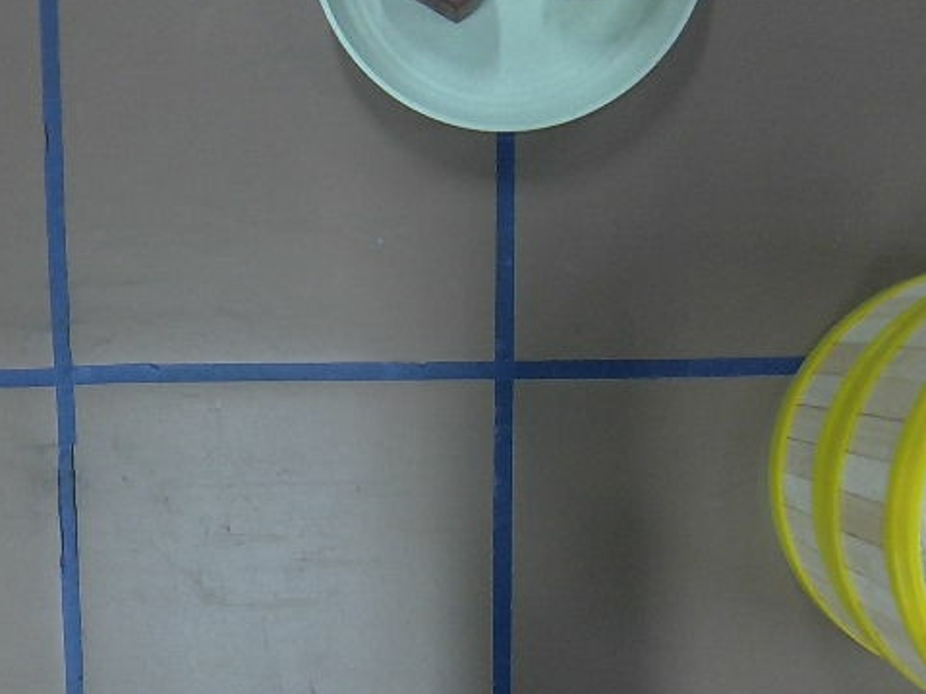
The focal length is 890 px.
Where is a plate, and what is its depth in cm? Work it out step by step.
Position in the image: (540, 57)
Edge pixels: (343, 45), (669, 45)
Apparent size = 669 - 343 = 326 px
Real size ≈ 16.1 cm
Depth = focal length × real size / apparent size = 890 × 16.1 / 326 = 44.0 cm
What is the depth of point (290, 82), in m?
0.473
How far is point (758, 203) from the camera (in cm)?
47.0
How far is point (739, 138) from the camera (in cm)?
46.7
